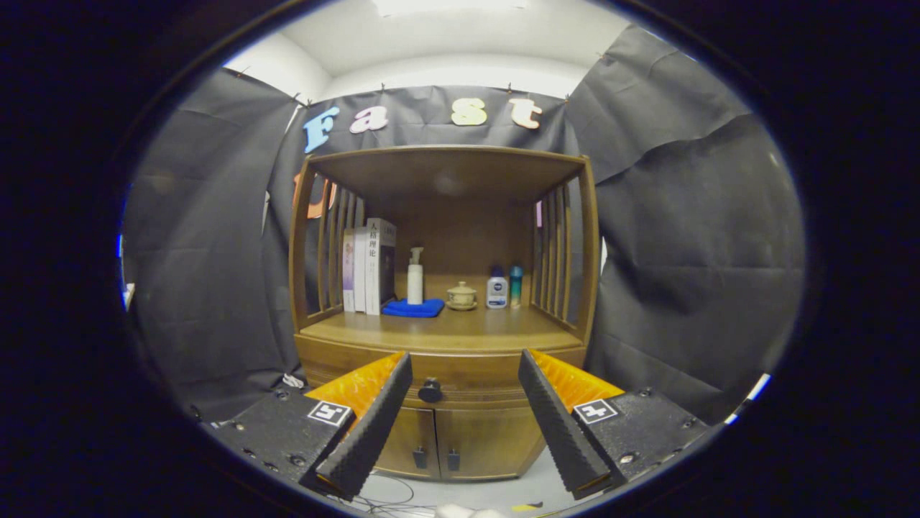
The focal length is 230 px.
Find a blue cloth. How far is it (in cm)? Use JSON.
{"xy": [397, 308], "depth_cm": 55.6}
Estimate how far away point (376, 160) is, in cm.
38.7
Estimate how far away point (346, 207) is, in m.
0.552
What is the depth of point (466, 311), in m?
0.626
